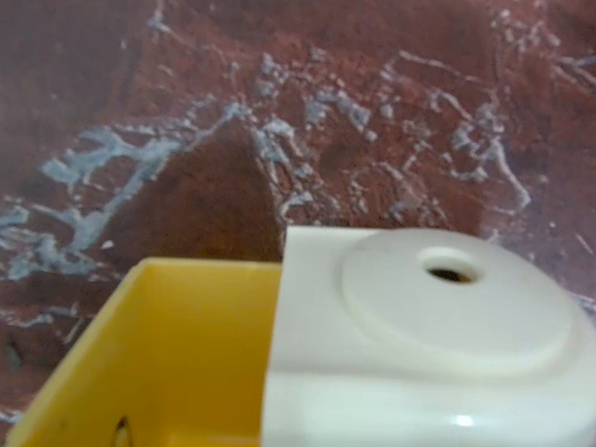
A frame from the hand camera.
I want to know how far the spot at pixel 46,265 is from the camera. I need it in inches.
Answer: 3.9 in
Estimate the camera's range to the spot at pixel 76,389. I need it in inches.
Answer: 2.6 in
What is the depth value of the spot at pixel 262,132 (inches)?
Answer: 3.3 in
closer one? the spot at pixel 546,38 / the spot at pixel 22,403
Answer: the spot at pixel 546,38
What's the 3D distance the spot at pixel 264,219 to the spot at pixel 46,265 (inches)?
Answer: 2.1 in
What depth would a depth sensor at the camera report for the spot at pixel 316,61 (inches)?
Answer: 3.1 in
